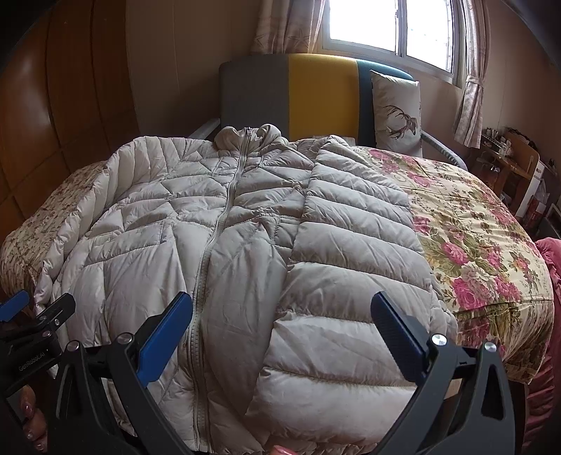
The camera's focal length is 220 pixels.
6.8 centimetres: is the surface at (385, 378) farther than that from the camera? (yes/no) Yes
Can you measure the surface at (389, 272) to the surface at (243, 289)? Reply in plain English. About 12 centimetres apart.
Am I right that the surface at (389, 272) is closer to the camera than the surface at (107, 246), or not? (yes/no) Yes
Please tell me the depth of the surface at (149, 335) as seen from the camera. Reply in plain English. It's 7 centimetres away.
